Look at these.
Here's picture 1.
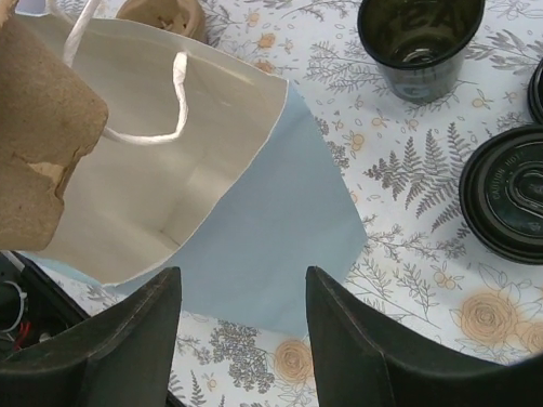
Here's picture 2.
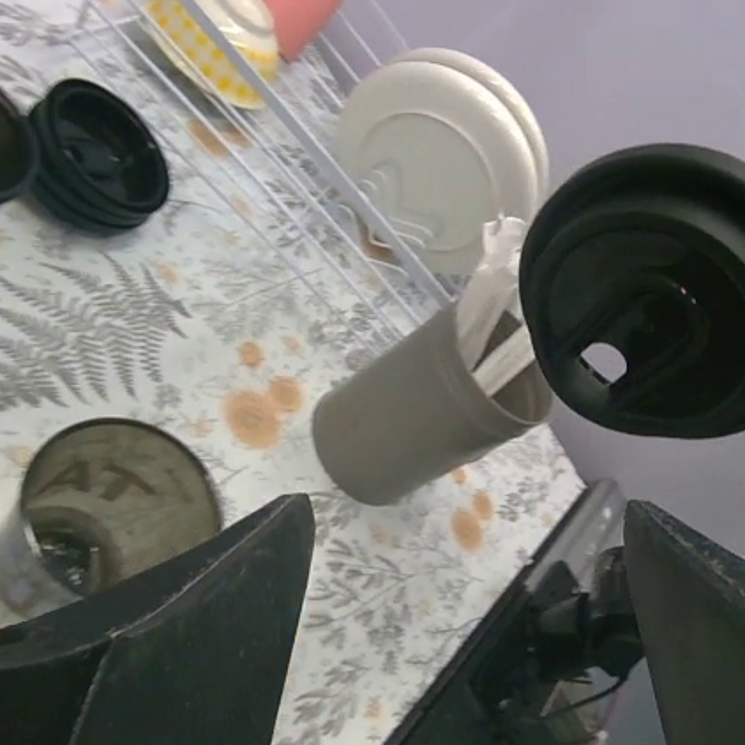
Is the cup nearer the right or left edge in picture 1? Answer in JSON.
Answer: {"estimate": "right"}
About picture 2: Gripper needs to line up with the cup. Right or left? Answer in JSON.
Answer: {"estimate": "left"}
